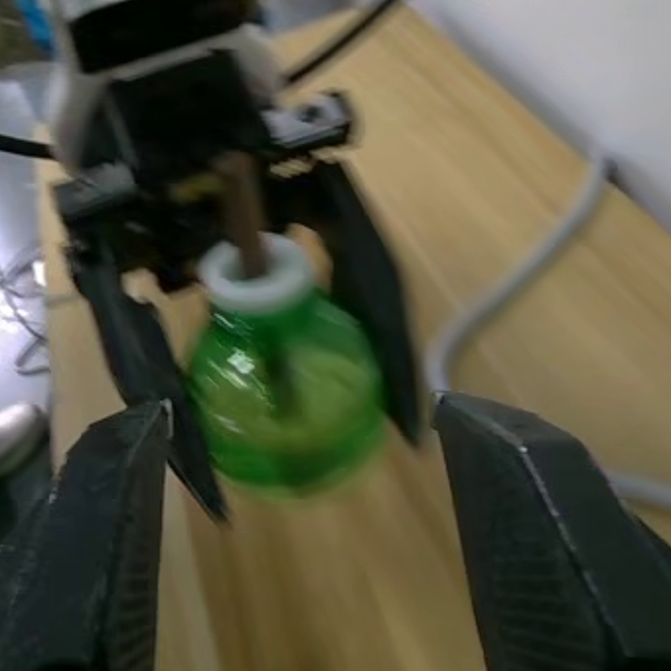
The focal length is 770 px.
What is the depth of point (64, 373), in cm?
37.6
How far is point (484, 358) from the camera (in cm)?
32.8
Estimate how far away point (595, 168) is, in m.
0.389
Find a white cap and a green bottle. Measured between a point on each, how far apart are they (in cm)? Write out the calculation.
White cap: at (285, 283), depth ≈ 16.0 cm
Green bottle: at (285, 372), depth ≈ 15.4 cm
Gap in the image plane ≈ 1.8 cm
Depth gap = 16.0 - 15.4 = 0.6 cm
Straight-line distance = √(gap in the image plane² + depth gap²) = √(1.8² + 0.6²) = 1.9 cm
